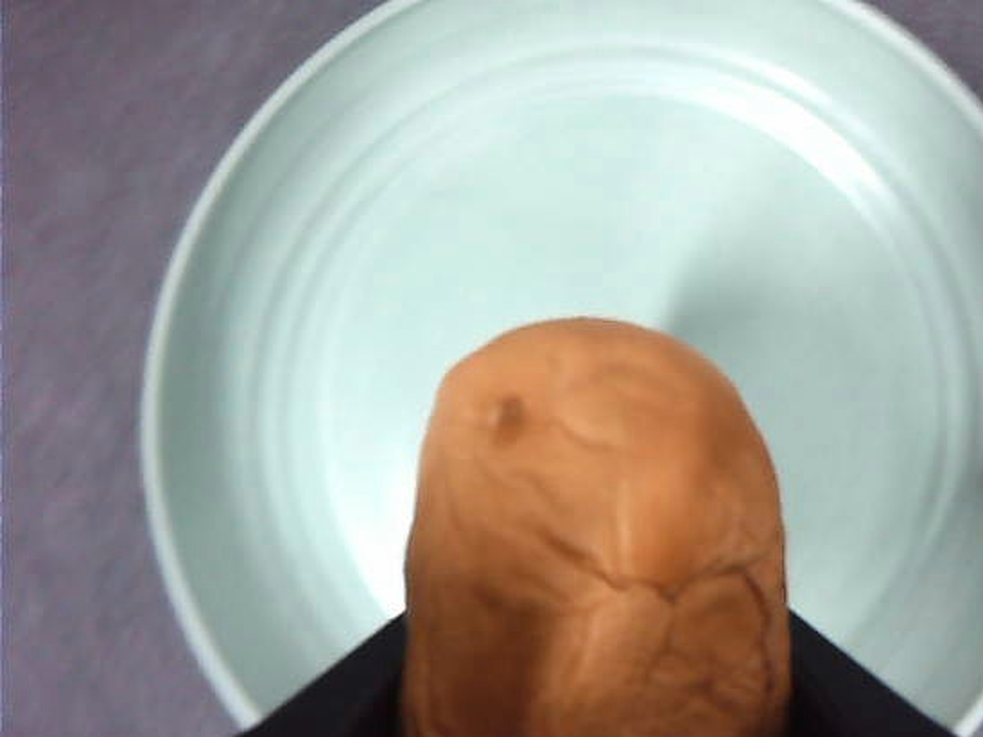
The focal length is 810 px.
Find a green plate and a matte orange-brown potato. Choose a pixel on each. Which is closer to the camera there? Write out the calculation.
Green plate: at (759, 180), depth ≈ 18.4 cm
Matte orange-brown potato: at (596, 682), depth ≈ 8.4 cm
Comparison: 8.4 < 18.4
Closer: matte orange-brown potato
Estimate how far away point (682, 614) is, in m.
0.087
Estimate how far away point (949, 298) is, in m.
0.176
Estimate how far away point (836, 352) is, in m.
0.182
